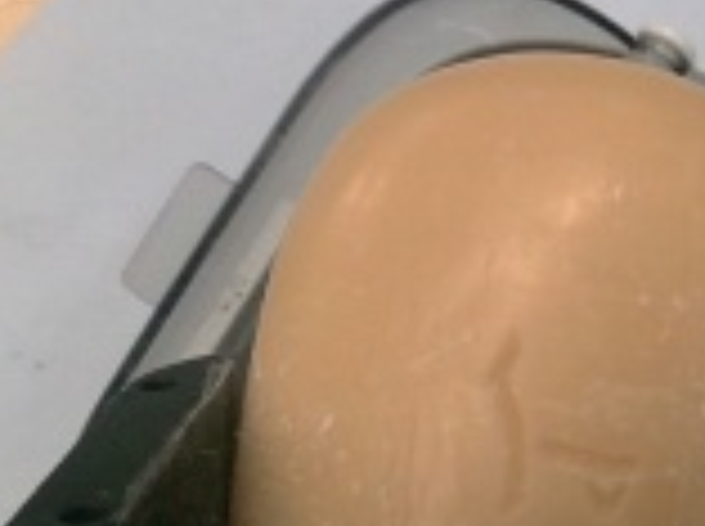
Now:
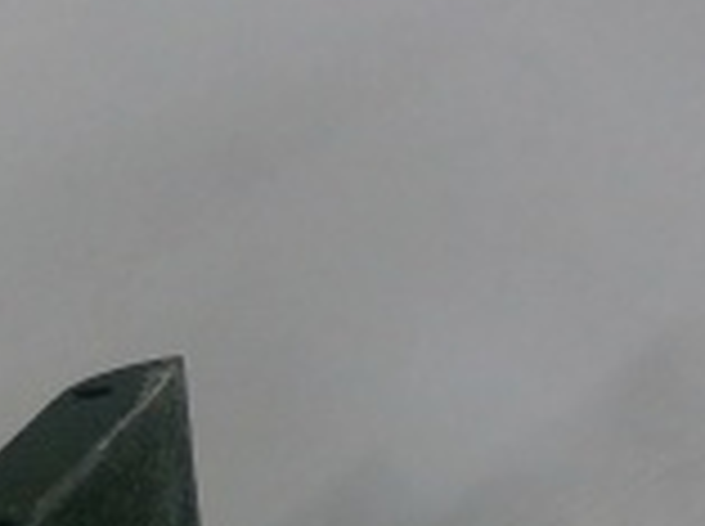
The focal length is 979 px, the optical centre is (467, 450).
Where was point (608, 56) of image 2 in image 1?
out of view
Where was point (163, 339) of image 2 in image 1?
out of view
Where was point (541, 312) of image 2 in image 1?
out of view
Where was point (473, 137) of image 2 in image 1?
out of view
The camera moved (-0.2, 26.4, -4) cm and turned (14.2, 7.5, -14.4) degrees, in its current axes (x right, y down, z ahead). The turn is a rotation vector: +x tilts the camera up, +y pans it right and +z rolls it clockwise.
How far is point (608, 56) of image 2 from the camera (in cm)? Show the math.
Same point in image 1: out of view, so can't triangulate
Depth ≈ 16.8 cm
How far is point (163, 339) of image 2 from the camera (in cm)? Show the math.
Same point in image 1: out of view, so can't triangulate
Depth ≈ 14.0 cm
